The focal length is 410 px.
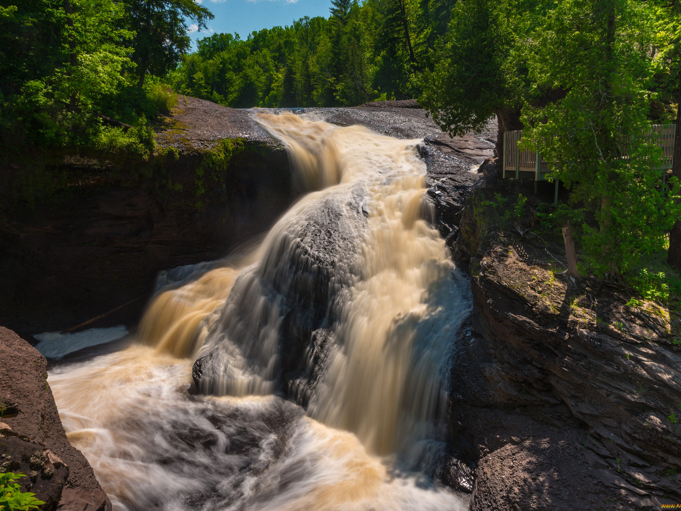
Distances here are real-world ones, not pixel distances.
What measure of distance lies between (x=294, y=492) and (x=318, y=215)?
754 cm

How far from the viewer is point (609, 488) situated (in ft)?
19.3

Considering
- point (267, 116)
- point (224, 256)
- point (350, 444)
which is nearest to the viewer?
point (350, 444)

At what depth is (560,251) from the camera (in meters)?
9.15

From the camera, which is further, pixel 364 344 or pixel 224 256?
pixel 224 256

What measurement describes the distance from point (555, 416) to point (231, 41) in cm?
7919

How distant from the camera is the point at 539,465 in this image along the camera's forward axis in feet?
21.3

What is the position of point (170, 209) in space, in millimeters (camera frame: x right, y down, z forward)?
(-6406, -1743, 15417)

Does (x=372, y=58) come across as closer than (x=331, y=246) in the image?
No

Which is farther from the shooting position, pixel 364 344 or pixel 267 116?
pixel 267 116

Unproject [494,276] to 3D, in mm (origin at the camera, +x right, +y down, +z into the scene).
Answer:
(3075, 418, 8264)

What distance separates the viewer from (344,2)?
49.5 metres

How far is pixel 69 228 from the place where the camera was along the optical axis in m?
14.3

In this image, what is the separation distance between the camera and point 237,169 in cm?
1669

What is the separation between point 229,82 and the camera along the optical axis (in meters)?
60.9

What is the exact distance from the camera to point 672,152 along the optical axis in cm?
972

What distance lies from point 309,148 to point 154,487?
43.6 feet

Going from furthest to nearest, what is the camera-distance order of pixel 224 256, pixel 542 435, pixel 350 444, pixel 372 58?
1. pixel 372 58
2. pixel 224 256
3. pixel 350 444
4. pixel 542 435

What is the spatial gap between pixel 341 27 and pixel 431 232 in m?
42.4

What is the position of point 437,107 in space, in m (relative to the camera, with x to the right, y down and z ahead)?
(2.91, -4.45, 12.41)

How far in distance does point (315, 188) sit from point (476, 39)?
7784 millimetres

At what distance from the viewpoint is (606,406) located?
6.29m

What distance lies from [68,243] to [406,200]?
38.9 feet
